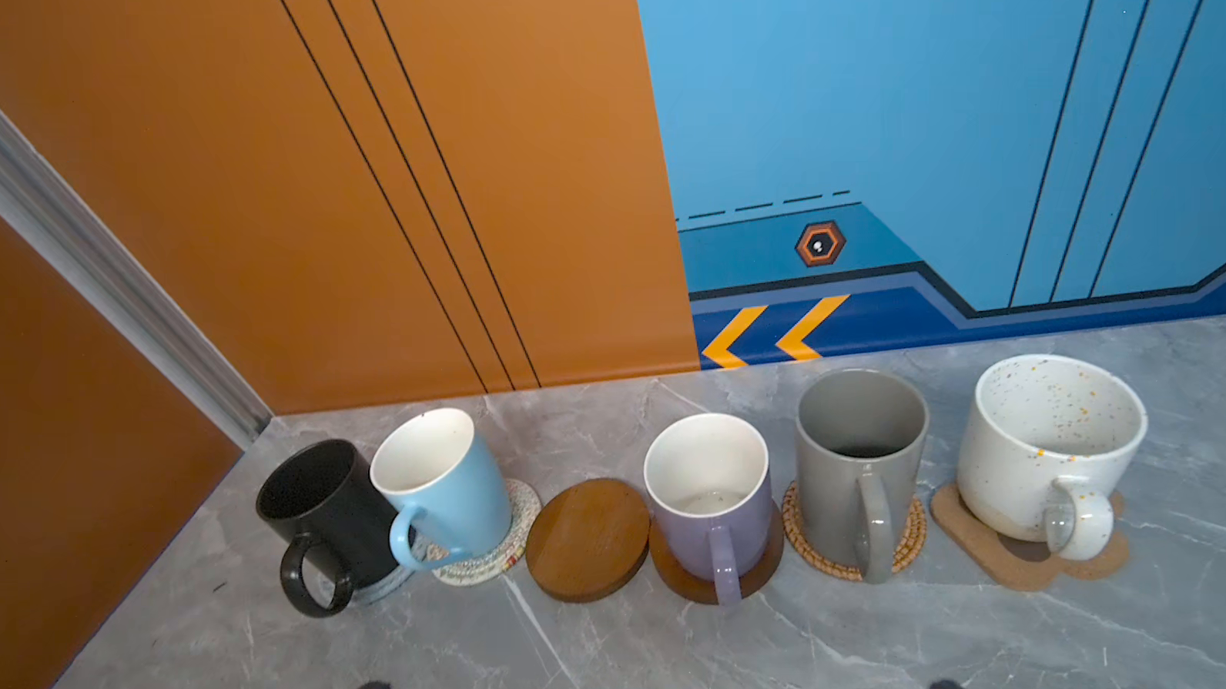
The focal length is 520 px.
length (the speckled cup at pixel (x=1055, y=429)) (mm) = 119
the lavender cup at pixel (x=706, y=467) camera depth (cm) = 40
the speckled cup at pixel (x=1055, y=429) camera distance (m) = 0.38
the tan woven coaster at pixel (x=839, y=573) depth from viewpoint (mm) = 381
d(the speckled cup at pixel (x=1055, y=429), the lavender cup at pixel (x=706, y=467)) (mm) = 256
